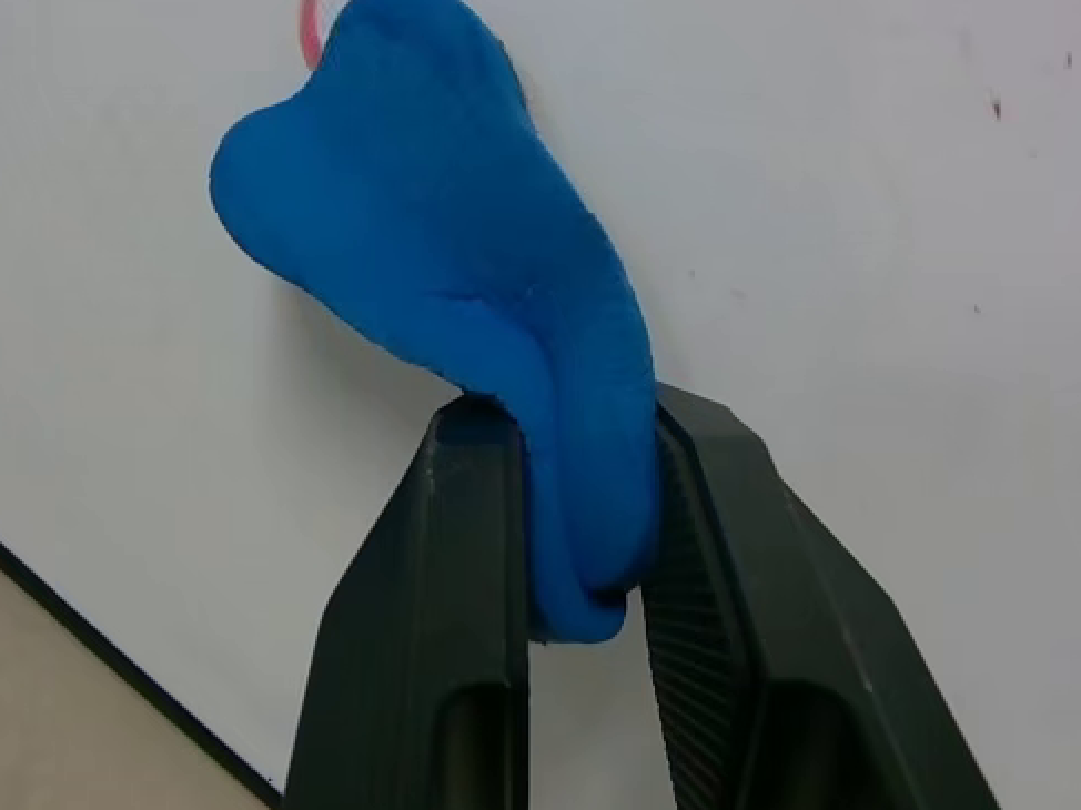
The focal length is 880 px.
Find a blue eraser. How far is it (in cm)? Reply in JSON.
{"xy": [400, 187], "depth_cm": 10.0}
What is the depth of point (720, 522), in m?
0.070
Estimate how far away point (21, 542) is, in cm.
15.1
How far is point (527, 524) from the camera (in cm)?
7.7
